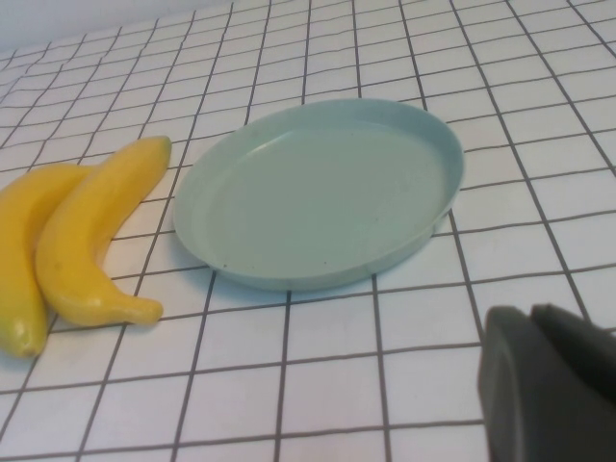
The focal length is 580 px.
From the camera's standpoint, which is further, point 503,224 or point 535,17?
point 535,17

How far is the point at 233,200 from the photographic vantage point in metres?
0.424

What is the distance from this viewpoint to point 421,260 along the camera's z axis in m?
0.343

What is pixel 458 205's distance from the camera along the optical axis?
0.373 meters

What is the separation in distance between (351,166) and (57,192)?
0.701 ft

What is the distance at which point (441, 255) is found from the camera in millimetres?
343

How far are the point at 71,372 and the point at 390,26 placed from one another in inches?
18.19

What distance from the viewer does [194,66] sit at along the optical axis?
0.635m

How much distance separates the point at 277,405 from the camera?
0.289 m

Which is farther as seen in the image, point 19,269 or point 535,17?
point 535,17

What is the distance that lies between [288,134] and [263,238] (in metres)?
0.123

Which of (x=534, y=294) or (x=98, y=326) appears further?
(x=98, y=326)

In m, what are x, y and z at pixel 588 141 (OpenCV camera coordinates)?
(0.189, -0.068, 0.394)

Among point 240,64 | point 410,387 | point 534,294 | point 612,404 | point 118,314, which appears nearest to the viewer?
point 612,404

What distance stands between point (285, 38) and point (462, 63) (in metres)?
0.217

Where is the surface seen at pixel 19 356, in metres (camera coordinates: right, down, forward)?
(-0.161, 0.064, 0.332)

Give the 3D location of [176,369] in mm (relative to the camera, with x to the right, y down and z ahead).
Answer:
(-71, 69, 321)

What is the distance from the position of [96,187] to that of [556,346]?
371 mm

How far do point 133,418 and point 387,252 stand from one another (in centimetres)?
16.1

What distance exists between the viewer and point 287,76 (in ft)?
1.874

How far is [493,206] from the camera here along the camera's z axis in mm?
365

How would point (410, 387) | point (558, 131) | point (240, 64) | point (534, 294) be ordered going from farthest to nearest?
point (240, 64) > point (558, 131) > point (534, 294) > point (410, 387)

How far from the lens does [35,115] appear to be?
62.8 cm
